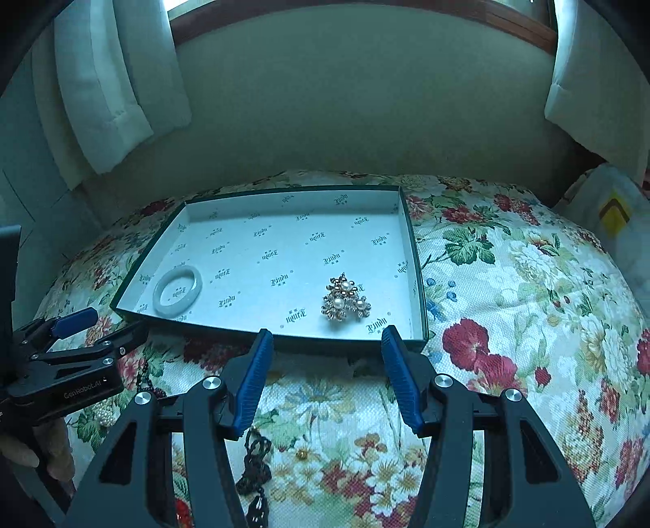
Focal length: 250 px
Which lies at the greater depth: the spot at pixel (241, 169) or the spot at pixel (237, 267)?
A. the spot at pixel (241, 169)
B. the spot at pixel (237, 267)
A. the spot at pixel (241, 169)
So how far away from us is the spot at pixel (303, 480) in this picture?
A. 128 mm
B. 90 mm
A. 128 mm
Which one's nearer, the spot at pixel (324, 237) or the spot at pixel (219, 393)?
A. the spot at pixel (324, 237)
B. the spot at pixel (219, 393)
B. the spot at pixel (219, 393)
